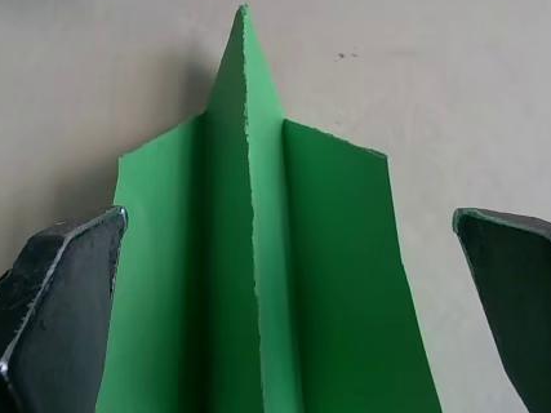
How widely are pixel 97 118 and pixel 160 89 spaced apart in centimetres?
2.6

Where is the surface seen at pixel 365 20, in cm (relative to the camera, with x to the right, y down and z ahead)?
(4.0, -8.2, 21.6)

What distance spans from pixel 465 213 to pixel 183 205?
79 mm

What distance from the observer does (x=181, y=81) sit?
0.621ft

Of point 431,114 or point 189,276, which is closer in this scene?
point 189,276

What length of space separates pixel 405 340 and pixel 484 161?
95 mm

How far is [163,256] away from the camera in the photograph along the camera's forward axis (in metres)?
0.14

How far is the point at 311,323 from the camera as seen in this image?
0.14 meters

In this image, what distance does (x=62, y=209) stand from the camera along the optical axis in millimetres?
157

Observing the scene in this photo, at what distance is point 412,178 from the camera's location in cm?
17.8

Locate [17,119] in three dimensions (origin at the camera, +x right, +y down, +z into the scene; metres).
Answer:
(-0.090, -0.030, 0.171)

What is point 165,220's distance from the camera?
0.463 feet

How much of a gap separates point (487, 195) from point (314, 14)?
0.10 m

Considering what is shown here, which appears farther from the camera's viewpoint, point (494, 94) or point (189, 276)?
point (494, 94)

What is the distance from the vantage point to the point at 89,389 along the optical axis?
8.1 cm

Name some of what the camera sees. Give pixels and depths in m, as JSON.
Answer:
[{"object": "paper airplane", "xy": [261, 244], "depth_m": 0.130}]

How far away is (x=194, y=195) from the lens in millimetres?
154
